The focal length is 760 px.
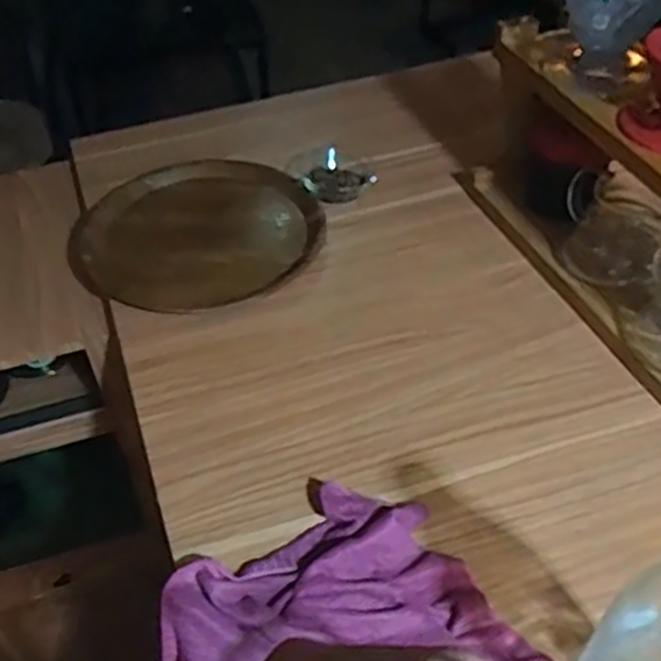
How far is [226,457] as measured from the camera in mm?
715

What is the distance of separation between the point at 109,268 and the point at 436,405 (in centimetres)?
41.7

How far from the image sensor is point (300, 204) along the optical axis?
100.5 cm

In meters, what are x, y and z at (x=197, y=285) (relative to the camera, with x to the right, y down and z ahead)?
(-0.158, -0.052, 0.903)

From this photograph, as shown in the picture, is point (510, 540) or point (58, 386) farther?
point (58, 386)

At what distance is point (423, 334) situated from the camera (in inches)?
33.22

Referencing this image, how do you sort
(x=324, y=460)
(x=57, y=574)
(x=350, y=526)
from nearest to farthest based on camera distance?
(x=350, y=526)
(x=324, y=460)
(x=57, y=574)

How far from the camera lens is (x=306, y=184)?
1.024 m

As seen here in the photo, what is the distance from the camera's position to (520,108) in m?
0.989

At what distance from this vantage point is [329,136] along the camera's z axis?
110.7cm

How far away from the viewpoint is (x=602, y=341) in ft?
2.694

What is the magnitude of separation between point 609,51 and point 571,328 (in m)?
0.269

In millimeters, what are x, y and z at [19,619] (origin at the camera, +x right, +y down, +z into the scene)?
(-488, 452, 1126)

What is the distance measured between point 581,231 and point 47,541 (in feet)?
3.014

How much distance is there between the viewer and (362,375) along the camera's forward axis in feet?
2.626

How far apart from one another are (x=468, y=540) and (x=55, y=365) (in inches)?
24.85

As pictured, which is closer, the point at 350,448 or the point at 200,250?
the point at 350,448

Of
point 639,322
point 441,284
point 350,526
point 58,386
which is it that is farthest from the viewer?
point 58,386

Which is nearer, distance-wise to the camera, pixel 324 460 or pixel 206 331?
pixel 324 460

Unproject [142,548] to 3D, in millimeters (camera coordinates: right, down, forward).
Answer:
(-296, 344, 1158)

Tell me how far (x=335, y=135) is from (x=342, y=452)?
54.8cm

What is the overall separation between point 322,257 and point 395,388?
21.5 cm

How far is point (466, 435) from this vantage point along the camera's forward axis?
2.414 ft
